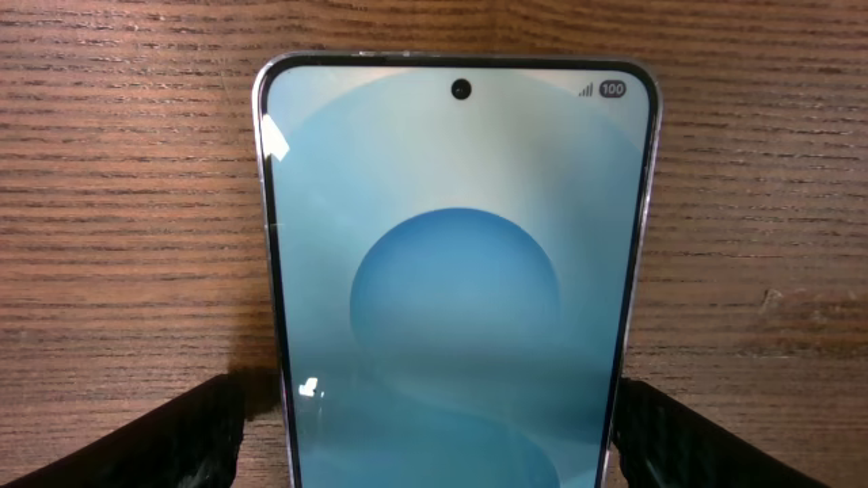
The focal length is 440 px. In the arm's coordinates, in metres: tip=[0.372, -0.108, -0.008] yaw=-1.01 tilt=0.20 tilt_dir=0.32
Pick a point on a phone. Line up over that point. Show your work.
Phone: pixel (455, 271)
Where the gripper would land: (430, 400)
Gap right in the picture ≈ 0.004 m
Gap up in the picture ≈ 0.031 m
Picture right, in the arm's axes = (cos(yaw), sin(yaw)) = (cos(-1.01), sin(-1.01)) = (0.532, -0.847)
Picture up, in the arm's axes = (-sin(yaw), cos(yaw)) = (0.847, 0.532)
Move = gap right · picture right + gap up · picture up = 0.004 · (0.532, -0.847) + 0.031 · (0.847, 0.532) = (0.028, 0.013) m
New position = tip + move = (0.372, -0.108) + (0.028, 0.013) = (0.400, -0.095) m
Distance to move = √(0.028² + 0.013²) = 0.031 m
Lined up before the move (within 0.02 m)? 0.031 ≥ 0.02, so no
